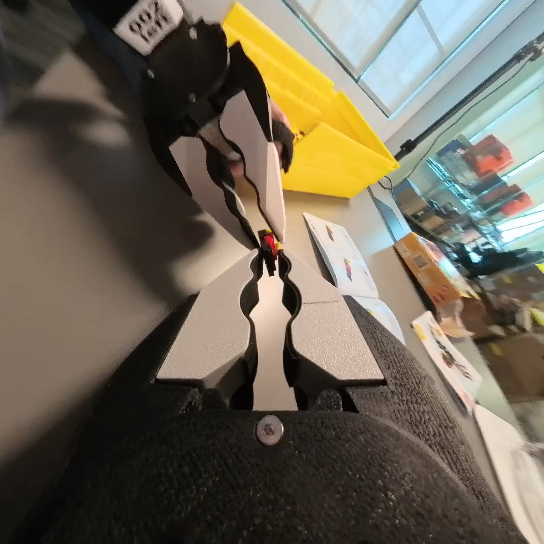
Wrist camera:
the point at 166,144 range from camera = 16.8cm.
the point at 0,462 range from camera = 8.9cm.
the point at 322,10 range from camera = 206.9cm.
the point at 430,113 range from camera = 276.1cm.
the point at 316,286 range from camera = 10.1cm.
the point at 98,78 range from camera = 22.5cm.
